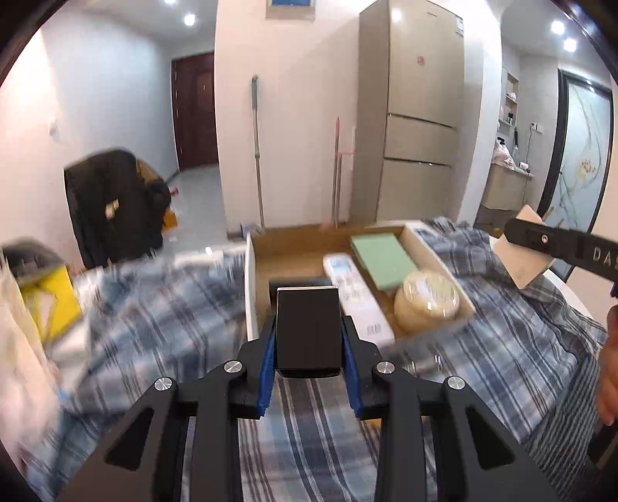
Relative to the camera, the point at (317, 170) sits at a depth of 1.59 meters.
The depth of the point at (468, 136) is 1.23 meters.
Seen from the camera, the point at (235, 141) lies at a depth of 1.36 meters.
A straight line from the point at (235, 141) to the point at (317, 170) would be 0.60 meters long.
